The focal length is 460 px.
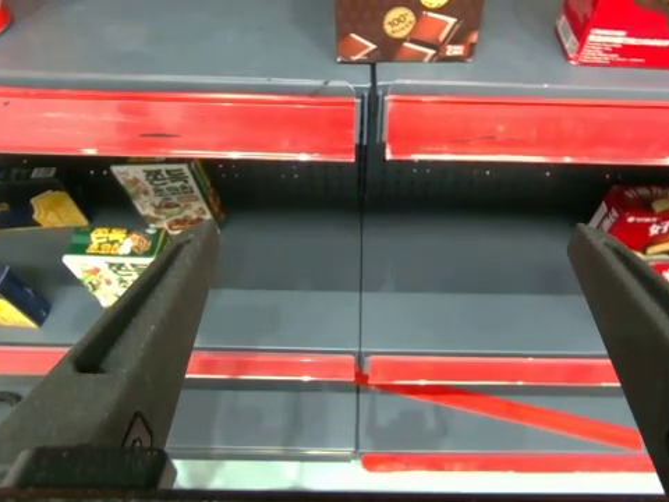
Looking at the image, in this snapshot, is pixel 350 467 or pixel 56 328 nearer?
pixel 56 328

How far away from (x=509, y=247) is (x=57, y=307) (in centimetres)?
64.9

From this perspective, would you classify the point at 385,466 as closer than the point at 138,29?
No

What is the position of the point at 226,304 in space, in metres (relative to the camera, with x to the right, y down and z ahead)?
(-0.148, 0.075, 0.641)

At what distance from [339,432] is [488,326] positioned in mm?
437

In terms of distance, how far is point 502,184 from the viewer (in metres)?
0.711

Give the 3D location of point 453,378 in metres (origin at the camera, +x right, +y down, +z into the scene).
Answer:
(0.165, 0.176, 0.614)

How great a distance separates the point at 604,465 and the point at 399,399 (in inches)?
17.29

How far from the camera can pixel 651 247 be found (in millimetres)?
622

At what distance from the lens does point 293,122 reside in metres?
0.272

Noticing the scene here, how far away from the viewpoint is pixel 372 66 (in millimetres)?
282

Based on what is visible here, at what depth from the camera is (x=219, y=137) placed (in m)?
0.280

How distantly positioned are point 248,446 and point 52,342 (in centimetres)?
43.6

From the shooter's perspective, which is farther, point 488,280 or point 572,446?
point 572,446

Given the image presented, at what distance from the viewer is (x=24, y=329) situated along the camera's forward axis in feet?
2.028

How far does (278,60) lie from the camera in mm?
283

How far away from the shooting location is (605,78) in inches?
10.45

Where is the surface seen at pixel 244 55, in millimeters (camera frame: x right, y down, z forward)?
(-56, -123, 287)

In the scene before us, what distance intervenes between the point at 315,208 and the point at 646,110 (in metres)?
0.527

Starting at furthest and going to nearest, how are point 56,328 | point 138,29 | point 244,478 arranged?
1. point 244,478
2. point 56,328
3. point 138,29

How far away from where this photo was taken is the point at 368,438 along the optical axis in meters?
0.887

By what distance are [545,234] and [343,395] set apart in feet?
1.682

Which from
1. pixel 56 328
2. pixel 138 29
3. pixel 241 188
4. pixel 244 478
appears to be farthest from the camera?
pixel 244 478
